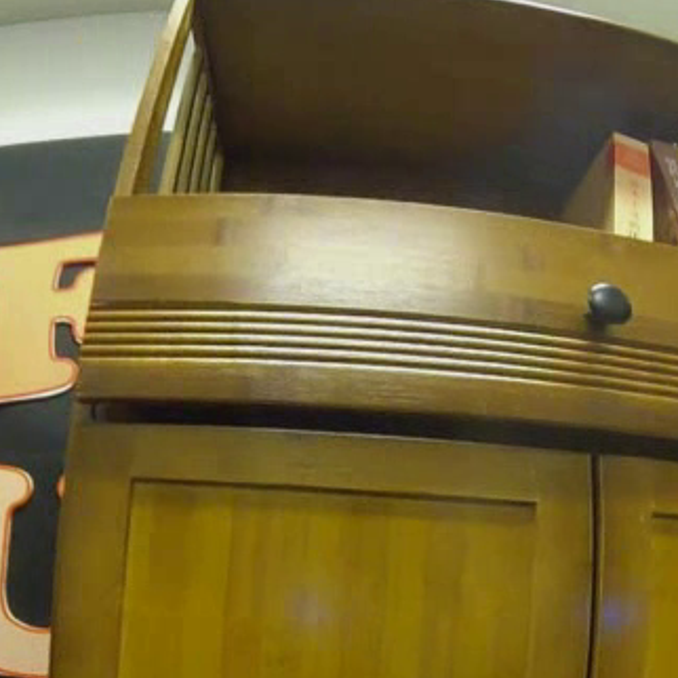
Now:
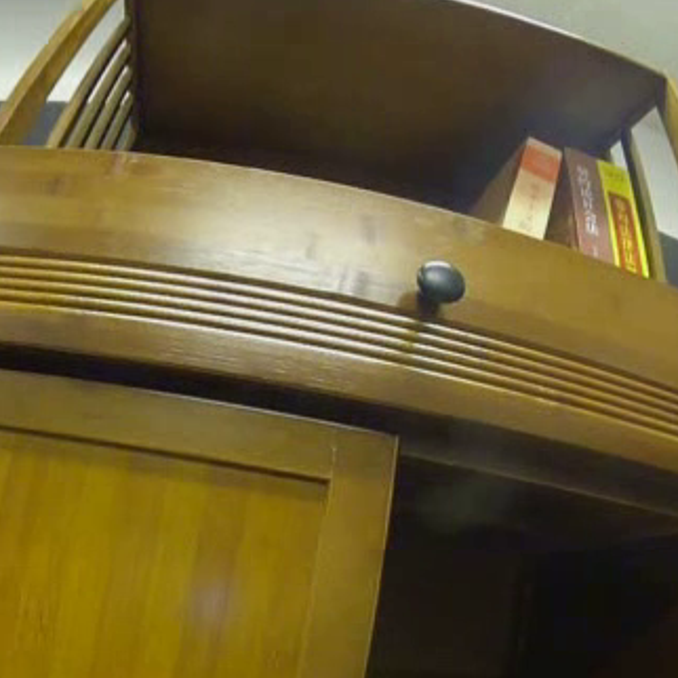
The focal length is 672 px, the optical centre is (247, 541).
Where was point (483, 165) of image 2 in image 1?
[569, 164]
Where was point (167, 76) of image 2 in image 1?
[245, 103]
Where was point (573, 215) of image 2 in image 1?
[674, 208]
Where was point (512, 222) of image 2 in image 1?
[623, 224]
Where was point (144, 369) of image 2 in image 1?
[346, 414]
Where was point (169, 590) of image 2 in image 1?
[404, 623]
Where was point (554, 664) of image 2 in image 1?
out of view
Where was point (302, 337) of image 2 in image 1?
[489, 369]
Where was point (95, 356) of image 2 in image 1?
[297, 405]
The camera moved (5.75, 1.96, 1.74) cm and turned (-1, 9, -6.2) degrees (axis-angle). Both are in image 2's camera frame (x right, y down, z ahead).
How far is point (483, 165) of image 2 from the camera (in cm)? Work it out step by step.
Match in image 1: (569, 164)
Lens distortion: too large to triangulate
Estimated depth ≈ 71.2 cm
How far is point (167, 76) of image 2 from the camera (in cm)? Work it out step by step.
Match in image 1: (245, 103)
Lens distortion: too large to triangulate
Estimated depth ≈ 63.2 cm
